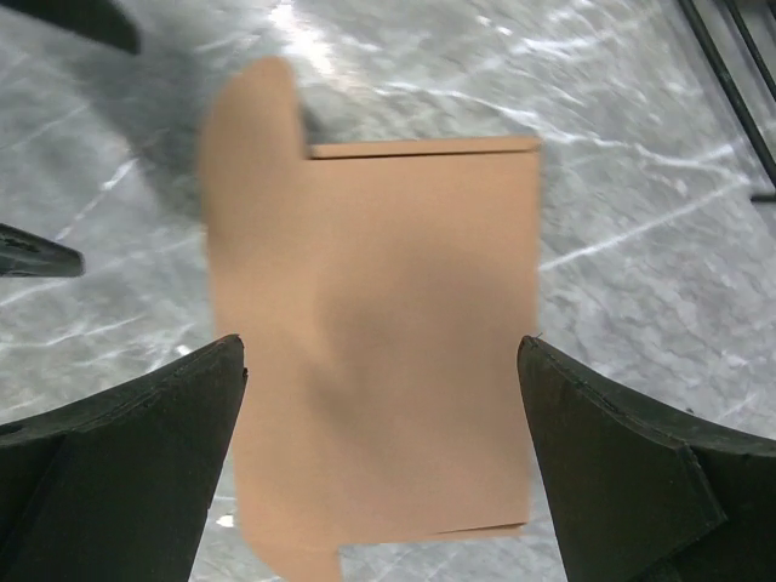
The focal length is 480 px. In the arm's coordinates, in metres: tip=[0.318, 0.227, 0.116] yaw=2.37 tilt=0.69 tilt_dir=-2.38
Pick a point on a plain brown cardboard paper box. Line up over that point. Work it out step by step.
Plain brown cardboard paper box: at (372, 266)
Going straight down, the gripper lands at: (382, 309)
Error right in the image ≈ -0.004 m
Error up in the image ≈ 0.018 m
Image right, in the arm's axes = (cos(yaw), sin(yaw)) = (cos(2.37), sin(2.37)) = (-0.717, 0.697)
Image up, in the arm's axes = (-sin(yaw), cos(yaw)) = (-0.697, -0.717)
Move = error right * image right + error up * image up = -0.004 * (-0.717, 0.697) + 0.018 * (-0.697, -0.717) = (-0.010, -0.016) m
Target = tip + move = (0.318, 0.227) + (-0.010, -0.016) = (0.308, 0.211) m
Distance to move = sqrt((-0.010)^2 + (-0.016)^2) = 0.019 m
Lined up to begin with (within 0.02 m)? 0.019 < 0.02, so yes
